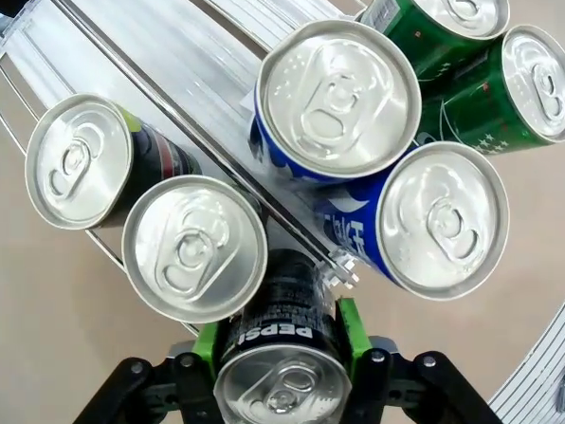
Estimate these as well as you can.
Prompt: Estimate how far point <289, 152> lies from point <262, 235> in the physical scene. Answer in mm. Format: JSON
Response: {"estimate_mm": 31}

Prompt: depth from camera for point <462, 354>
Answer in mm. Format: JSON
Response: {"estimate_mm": 255}

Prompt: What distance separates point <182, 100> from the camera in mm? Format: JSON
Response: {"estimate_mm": 229}

